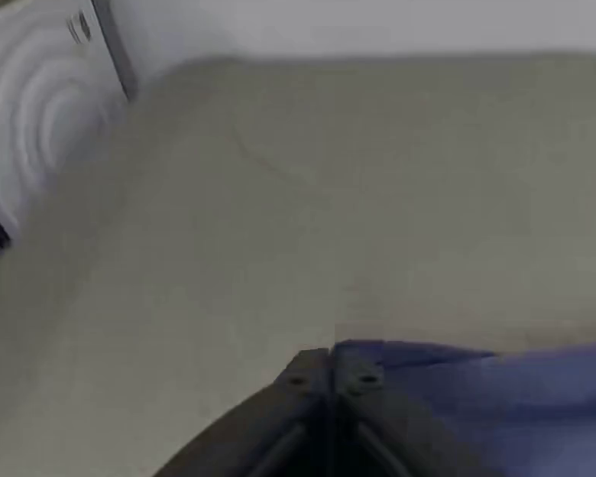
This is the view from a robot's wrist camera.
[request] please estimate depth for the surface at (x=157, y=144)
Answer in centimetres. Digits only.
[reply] 83.4
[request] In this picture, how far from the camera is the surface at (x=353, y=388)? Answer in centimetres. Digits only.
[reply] 9.5
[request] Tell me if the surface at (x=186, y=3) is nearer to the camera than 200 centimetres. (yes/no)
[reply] yes
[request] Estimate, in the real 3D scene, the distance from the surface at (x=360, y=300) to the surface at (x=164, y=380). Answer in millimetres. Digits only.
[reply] 243
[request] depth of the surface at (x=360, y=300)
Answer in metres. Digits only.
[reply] 0.499
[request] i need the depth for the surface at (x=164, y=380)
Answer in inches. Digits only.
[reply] 18.6
